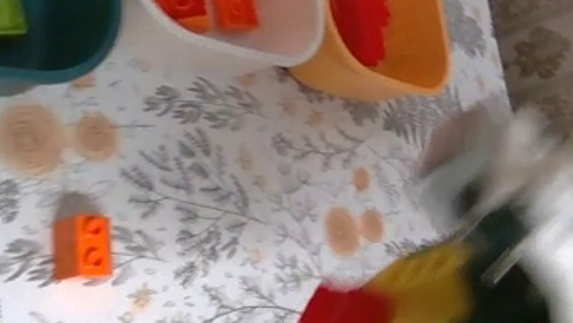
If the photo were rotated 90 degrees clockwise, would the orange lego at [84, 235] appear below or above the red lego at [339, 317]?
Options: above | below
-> above
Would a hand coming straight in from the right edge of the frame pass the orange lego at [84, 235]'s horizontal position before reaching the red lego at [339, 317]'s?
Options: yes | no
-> no
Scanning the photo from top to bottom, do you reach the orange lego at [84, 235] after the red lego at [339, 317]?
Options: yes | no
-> no
